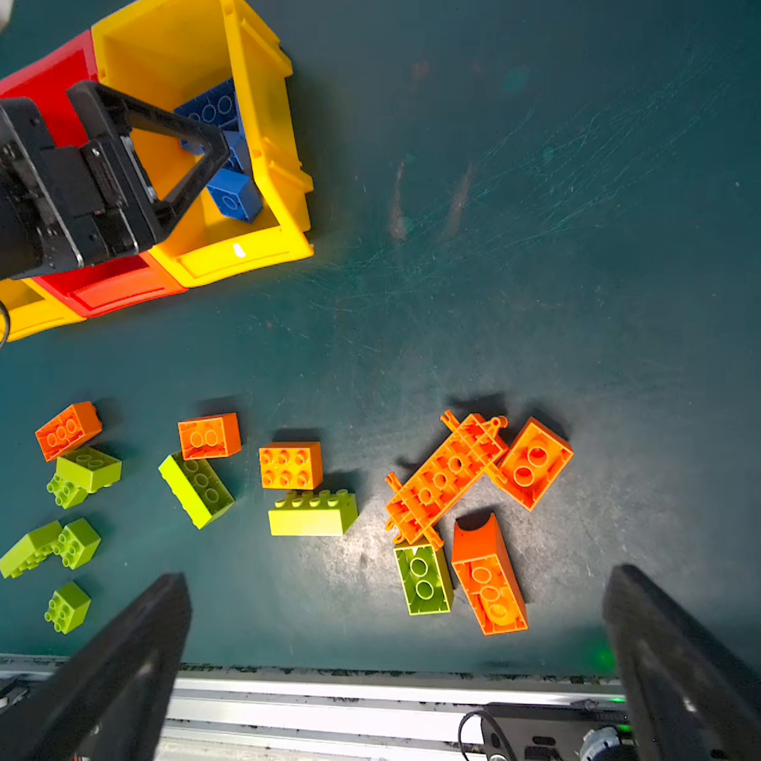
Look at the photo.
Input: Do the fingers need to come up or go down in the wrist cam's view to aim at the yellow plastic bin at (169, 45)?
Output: up
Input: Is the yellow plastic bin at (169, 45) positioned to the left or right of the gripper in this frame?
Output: left
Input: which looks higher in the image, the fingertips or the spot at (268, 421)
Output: the spot at (268, 421)
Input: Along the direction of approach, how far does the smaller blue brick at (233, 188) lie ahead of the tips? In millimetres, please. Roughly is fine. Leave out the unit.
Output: 283
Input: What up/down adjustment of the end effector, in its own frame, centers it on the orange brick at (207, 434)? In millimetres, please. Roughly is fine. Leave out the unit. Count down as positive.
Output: 138
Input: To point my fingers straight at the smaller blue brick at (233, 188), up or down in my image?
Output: up
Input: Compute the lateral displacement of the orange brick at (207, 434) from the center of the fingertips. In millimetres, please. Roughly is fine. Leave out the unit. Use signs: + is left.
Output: 147
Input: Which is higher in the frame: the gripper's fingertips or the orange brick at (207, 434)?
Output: the orange brick at (207, 434)
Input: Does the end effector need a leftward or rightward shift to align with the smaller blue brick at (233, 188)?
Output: left
